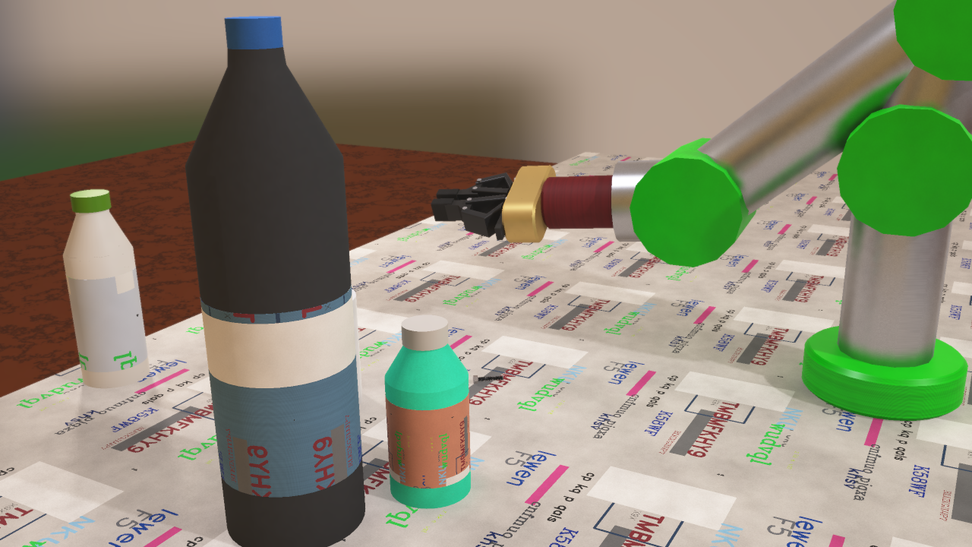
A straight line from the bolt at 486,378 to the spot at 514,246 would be 16.4 in long.
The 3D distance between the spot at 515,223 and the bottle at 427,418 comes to 11.2 in.
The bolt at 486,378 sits 31.1 in from the camera.
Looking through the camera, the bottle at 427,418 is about 23.1 in away.
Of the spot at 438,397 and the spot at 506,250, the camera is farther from the spot at 506,250.
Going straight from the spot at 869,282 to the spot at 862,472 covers 6.1 in.
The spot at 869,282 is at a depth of 28.2 in.
